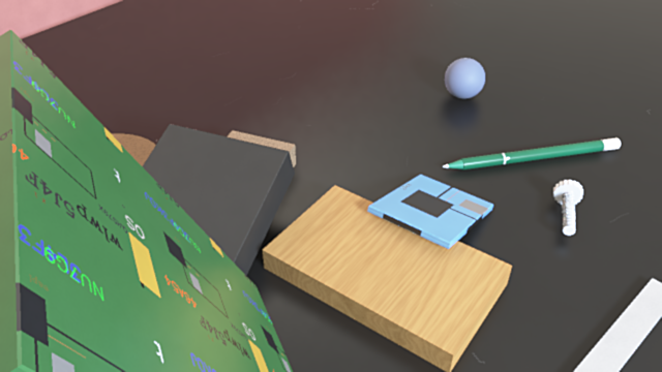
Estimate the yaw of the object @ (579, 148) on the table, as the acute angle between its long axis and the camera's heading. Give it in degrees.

78

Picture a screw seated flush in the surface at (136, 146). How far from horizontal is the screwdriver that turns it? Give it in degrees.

90

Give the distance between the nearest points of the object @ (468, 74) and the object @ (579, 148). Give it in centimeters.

8

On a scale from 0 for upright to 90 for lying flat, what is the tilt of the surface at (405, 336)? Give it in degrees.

1

